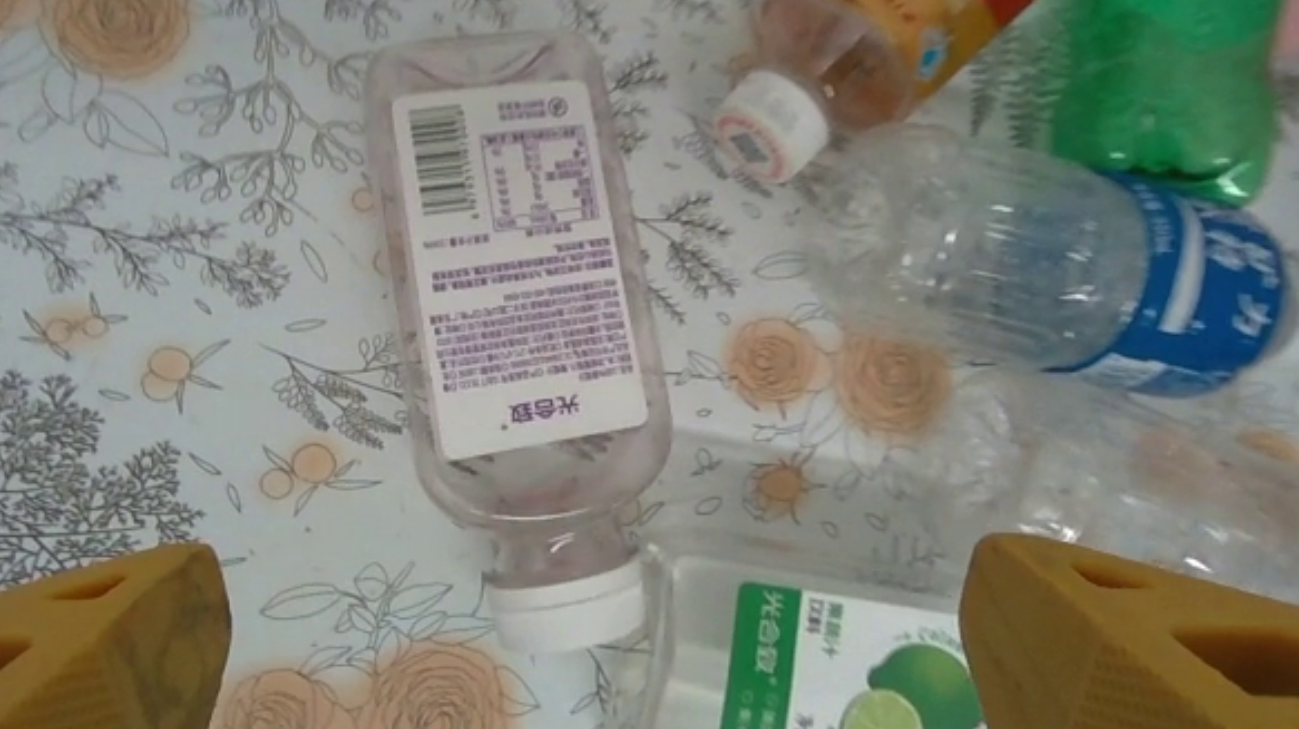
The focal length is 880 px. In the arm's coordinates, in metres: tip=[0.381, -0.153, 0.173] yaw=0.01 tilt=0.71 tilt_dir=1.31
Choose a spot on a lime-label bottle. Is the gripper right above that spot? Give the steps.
Lime-label bottle: pixel (832, 692)
Where the gripper would land: (483, 522)
Gap right in the image ≈ 0.089 m
Gap up in the image ≈ -0.044 m
Image right, in the arm's axes = (cos(yaw), sin(yaw)) = (cos(0.01), sin(0.01)) = (1.000, 0.010)
Image up, in the arm's axes = (-sin(yaw), cos(yaw)) = (-0.010, 1.000)
Move = gap right × image right + gap up × image up = 0.089 × (1.000, 0.010) + (-0.044) × (-0.010, 1.000) = (0.089, -0.043) m
Goal = tip + move = (0.381, -0.153) + (0.089, -0.043) = (0.470, -0.196) m
Length of the move = √(0.089² + (-0.043)²) = 0.099 m
Lined up (within 0.02 m)? 0.099 ≥ 0.02, so no
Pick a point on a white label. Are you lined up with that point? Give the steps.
White label: pixel (520, 293)
Where the gripper would land: (483, 522)
Gap right in the image ≈ 0.010 m
Gap up in the image ≈ 0.055 m
Image right, in the arm's axes = (cos(yaw), sin(yaw)) = (cos(0.01), sin(0.01)) = (1.000, 0.010)
Image up, in the arm's axes = (-sin(yaw), cos(yaw)) = (-0.010, 1.000)
Move = gap right × image right + gap up × image up = 0.010 × (1.000, 0.010) + 0.055 × (-0.010, 1.000) = (0.009, 0.055) m
Goal = tip + move = (0.381, -0.153) + (0.009, 0.055) = (0.390, -0.098) m
Length of the move = √(0.009² + 0.055²) = 0.056 m
Lined up (within 0.02 m)? 0.056 ≥ 0.02, so no
